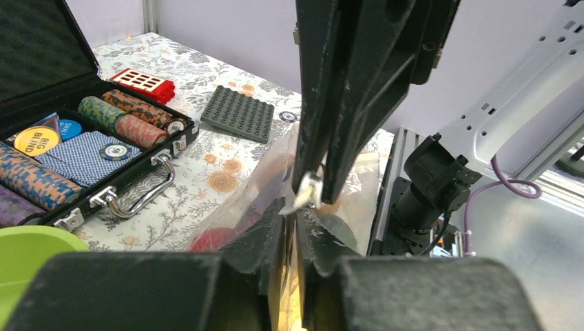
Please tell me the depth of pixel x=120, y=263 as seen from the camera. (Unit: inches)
1.3 inches.
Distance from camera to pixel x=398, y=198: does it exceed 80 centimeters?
No.
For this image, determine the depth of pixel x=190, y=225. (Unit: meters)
0.388 meters.
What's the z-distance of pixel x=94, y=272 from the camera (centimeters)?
3.3 centimeters.
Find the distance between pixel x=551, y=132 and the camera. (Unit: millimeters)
621 millimeters.
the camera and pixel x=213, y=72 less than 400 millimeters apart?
No.
